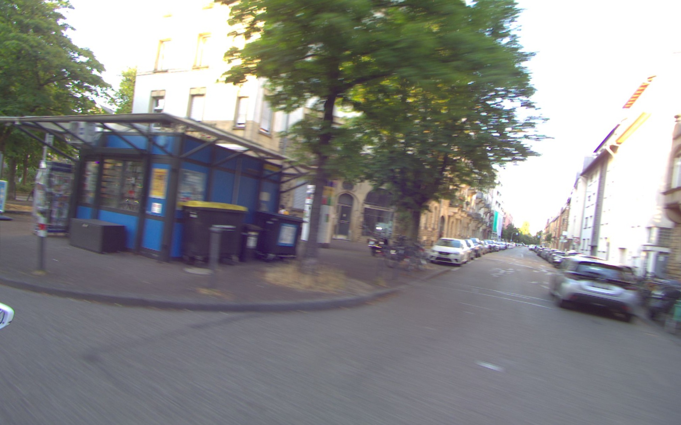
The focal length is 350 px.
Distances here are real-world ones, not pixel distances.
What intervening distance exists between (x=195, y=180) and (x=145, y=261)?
6.32 feet

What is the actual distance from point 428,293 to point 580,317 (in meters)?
3.79

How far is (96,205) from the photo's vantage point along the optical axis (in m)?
8.40

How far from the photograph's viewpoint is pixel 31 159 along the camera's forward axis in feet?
107

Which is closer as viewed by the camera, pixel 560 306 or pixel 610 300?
pixel 610 300

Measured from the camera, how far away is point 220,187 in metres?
8.42

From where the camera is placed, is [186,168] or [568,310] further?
[568,310]

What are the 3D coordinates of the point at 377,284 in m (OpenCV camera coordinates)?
(0.95, 1.59, 9.22)

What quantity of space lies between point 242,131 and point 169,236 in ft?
42.0

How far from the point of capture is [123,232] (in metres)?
7.73

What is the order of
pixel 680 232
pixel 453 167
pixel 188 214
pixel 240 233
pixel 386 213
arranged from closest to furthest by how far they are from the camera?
1. pixel 188 214
2. pixel 240 233
3. pixel 453 167
4. pixel 680 232
5. pixel 386 213

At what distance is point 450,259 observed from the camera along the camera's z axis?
18.9 metres

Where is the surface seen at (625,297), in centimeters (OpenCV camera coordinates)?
(728, 187, 899)

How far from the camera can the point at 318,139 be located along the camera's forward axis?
25.9ft

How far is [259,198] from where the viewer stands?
9.67 meters

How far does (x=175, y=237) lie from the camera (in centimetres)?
748

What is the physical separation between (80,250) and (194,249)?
8.46 ft

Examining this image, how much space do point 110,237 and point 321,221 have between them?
14.9 feet

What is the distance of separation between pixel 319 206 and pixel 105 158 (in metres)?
5.26

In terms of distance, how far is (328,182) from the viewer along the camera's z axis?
782cm

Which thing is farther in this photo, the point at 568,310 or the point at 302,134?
the point at 568,310

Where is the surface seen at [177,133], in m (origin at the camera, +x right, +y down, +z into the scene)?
(-3.42, -1.77, 7.26)

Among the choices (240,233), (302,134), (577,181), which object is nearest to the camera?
(240,233)
